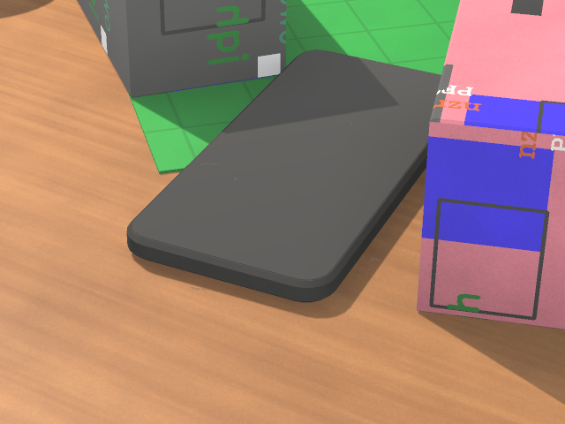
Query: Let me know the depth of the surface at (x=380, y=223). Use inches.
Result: 19.0 inches
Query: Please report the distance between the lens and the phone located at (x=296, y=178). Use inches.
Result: 19.6 inches
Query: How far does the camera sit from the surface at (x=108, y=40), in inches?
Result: 23.0 inches
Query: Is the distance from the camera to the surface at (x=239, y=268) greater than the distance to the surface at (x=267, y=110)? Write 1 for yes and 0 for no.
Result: 0
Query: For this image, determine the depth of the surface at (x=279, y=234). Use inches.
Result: 18.5 inches
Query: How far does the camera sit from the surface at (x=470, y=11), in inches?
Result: 18.7 inches
